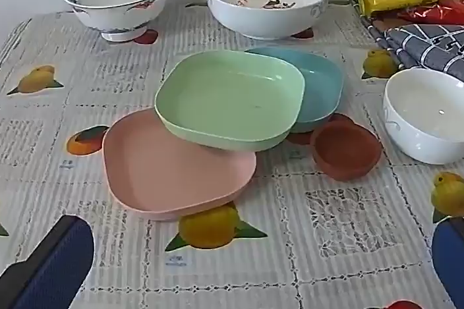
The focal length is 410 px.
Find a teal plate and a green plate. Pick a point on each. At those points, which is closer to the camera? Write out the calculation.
Teal plate: at (323, 78), depth ≈ 51.2 cm
Green plate: at (224, 99), depth ≈ 43.7 cm
Depths: 43.7 < 51.2
Closer: green plate
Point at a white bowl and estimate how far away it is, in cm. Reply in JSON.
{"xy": [436, 117], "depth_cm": 44.3}
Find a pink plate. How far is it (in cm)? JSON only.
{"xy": [162, 176], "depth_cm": 38.6}
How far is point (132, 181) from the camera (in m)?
0.38
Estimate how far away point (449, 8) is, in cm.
63.0
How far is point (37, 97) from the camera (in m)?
0.48
